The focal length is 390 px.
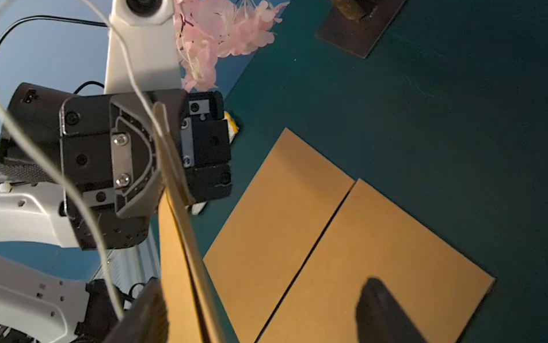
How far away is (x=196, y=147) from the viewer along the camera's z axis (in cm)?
22.0

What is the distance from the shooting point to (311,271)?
49.8cm

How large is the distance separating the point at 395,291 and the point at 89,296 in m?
0.386

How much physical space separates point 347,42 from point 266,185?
246mm

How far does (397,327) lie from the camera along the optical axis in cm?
8.6

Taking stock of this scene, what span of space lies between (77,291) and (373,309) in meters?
0.526

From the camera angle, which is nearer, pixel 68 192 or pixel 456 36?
pixel 68 192

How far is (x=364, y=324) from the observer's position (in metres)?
0.104

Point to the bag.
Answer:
[181, 302]

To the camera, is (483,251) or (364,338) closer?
(364,338)

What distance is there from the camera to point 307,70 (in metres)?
0.654

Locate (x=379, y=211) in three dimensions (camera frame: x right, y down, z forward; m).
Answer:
(0.118, 0.036, 0.459)

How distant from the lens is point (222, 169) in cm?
22.5

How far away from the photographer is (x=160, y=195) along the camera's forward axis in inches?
8.71

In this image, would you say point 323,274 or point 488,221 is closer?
point 488,221

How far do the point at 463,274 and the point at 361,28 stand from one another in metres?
0.363

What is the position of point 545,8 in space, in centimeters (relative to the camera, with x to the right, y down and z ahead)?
(28.9, -16.2, 40.2)

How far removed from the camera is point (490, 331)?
0.353 m
